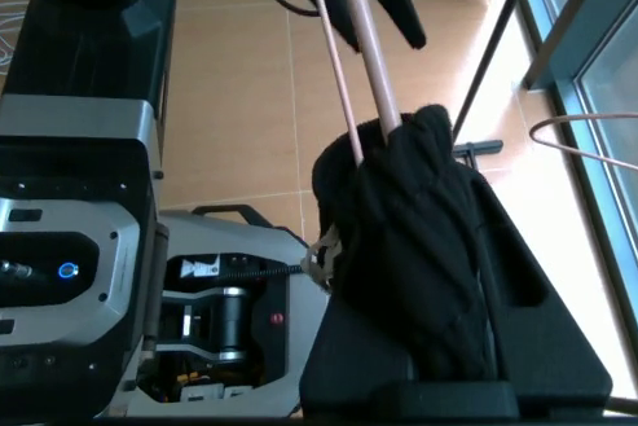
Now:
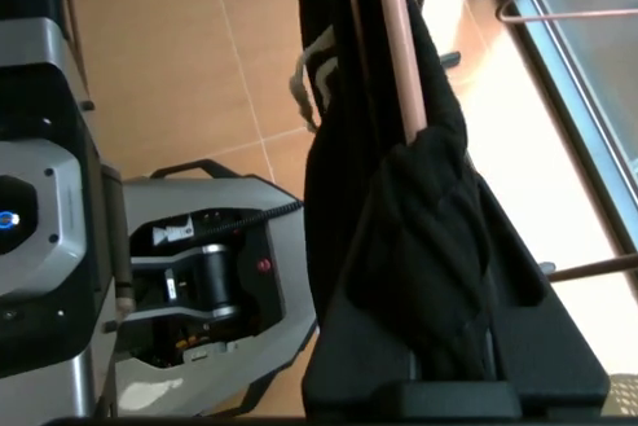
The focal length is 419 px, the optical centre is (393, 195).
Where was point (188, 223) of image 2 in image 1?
[215, 262]
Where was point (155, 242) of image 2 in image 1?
[182, 275]
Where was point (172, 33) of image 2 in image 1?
[242, 79]
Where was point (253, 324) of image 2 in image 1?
[254, 373]
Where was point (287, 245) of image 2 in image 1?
[303, 302]
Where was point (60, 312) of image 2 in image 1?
[91, 366]
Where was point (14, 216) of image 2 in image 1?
[75, 268]
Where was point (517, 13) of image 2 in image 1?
[564, 113]
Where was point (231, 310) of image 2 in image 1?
[236, 355]
